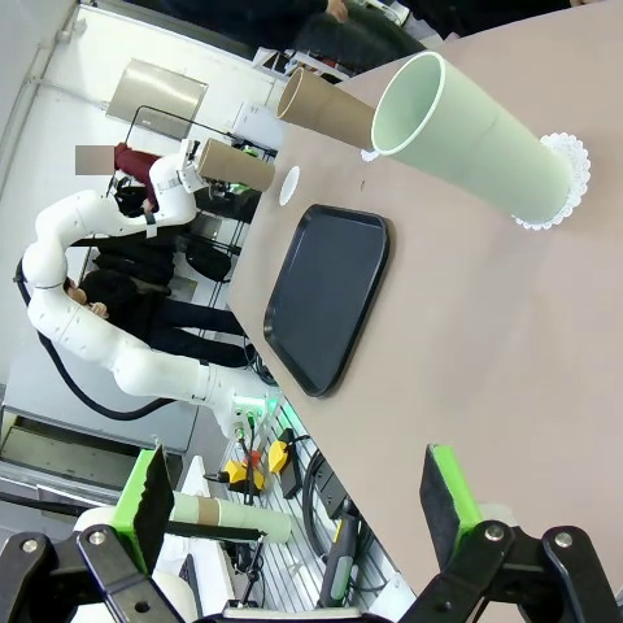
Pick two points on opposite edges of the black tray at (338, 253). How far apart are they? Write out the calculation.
True span ≈ 26.3 cm
Edges: (292, 375), (354, 212)
Span in pixels = √((354 - 292)² + (375 - 212)²) = 174 px
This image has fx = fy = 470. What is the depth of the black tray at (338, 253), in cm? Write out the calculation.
Depth = focal length · true span / span in pixels = 470 · 26.3 / 174 = 71.0 cm
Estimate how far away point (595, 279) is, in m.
0.30
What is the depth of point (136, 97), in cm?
384.0
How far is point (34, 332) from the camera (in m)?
4.14
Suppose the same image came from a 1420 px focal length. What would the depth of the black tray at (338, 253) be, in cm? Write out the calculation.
Depth = focal length · true span / span in pixels = 1420 · 26.3 / 174 = 214.6 cm
